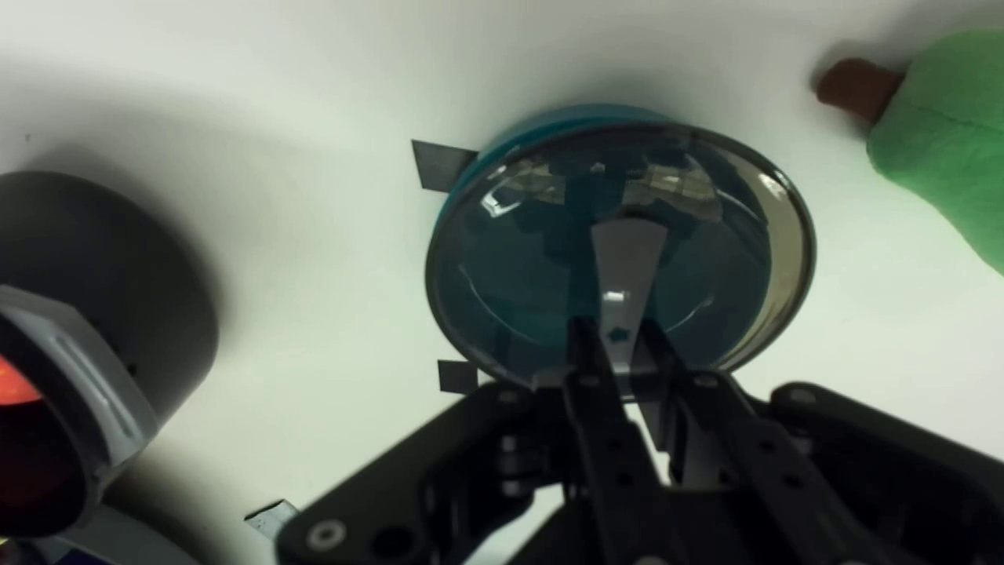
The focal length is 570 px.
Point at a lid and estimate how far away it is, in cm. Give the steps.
Pixel: (538, 248)
Edges: (426, 264), (811, 237)
Size in pixels = sqrt((811 - 426)^2 + (264 - 237)^2) = 386 px
True size ≈ 11.6 cm
Depth = focal length * true size / size in pixels = 570 * 11.6 / 386 = 17.1 cm
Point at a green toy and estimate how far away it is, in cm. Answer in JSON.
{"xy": [932, 108], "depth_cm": 15.3}
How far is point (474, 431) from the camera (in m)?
0.109
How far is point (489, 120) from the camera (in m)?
0.199
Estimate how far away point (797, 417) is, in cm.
11.5
